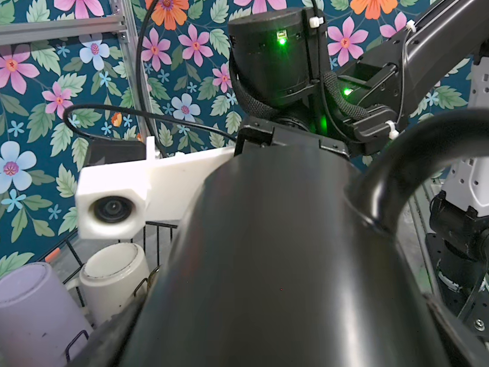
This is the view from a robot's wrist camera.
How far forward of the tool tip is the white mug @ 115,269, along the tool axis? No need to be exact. Approximately 23 cm.
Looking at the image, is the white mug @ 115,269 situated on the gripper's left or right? My answer: left.
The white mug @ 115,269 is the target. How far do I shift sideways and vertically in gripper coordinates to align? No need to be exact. Shift 23 cm to the left and 24 cm down.
